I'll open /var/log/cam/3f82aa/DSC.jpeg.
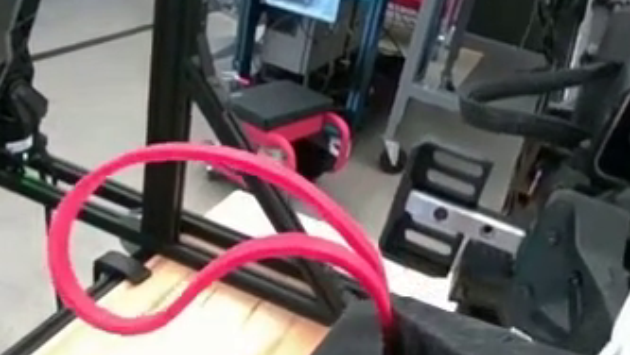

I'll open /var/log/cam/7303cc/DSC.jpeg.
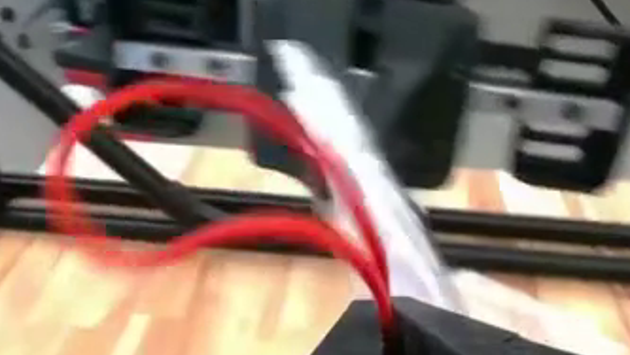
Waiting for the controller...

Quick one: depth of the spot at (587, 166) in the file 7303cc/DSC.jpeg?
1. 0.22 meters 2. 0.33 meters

1.

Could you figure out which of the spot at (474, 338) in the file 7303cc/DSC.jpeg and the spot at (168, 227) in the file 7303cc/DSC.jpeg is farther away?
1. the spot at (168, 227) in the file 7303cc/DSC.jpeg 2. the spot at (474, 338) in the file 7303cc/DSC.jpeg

1.

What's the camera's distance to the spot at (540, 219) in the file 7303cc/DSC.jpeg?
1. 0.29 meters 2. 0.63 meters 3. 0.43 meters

2.

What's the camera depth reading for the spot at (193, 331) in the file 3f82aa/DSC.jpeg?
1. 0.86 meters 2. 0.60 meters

2.

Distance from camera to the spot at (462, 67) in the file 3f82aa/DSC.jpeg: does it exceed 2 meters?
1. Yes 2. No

1.

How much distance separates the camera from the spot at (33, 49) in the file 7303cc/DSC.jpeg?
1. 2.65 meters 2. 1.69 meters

1.

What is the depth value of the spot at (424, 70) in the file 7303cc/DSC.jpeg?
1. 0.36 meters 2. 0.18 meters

2.

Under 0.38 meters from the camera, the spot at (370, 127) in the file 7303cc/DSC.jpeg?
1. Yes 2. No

1.

